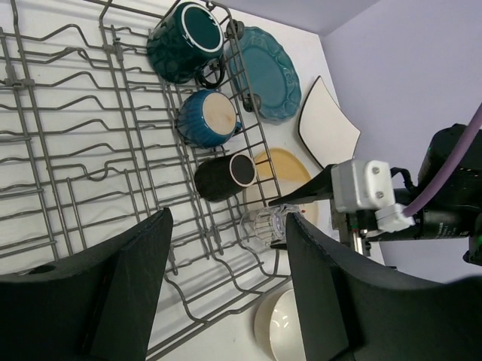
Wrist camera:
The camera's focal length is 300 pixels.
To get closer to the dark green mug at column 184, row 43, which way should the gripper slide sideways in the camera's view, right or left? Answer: left
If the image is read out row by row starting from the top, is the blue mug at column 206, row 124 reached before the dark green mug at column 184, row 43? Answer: no
